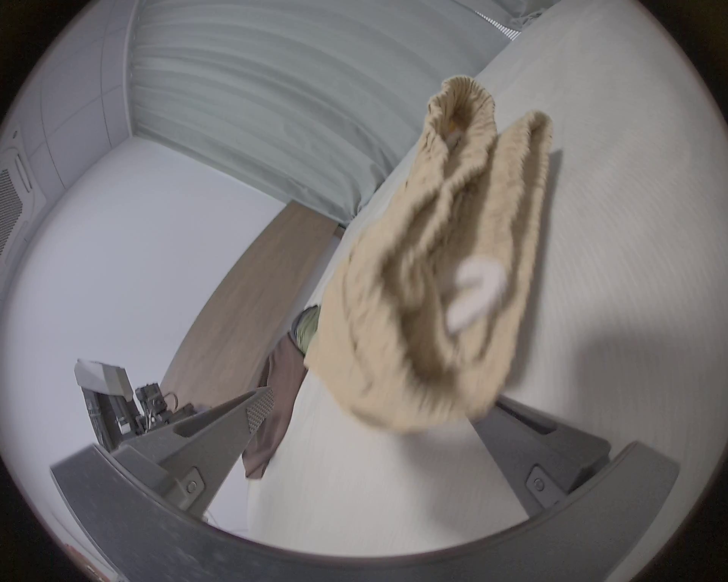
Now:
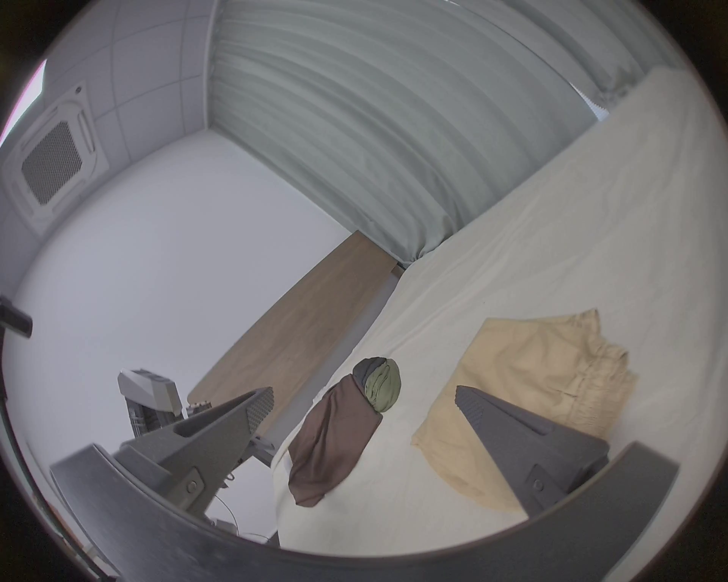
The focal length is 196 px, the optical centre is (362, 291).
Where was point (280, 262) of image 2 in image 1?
[216, 247]
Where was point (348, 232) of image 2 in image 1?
[283, 204]
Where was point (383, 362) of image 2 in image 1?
[313, 308]
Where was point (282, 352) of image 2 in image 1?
[232, 334]
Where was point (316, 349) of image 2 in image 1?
[266, 324]
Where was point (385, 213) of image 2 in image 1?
[315, 176]
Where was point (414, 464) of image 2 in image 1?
[324, 396]
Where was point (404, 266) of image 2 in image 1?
[344, 225]
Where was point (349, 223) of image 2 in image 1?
[282, 195]
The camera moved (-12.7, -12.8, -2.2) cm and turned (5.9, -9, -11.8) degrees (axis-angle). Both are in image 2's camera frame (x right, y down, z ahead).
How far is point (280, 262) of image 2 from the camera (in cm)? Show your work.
Match in image 1: (216, 247)
Lens distortion: too large to triangulate
Depth by eye ≈ 116.2 cm
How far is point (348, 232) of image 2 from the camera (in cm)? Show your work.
Match in image 1: (283, 204)
Lens distortion: too large to triangulate
Depth by eye ≈ 146.3 cm
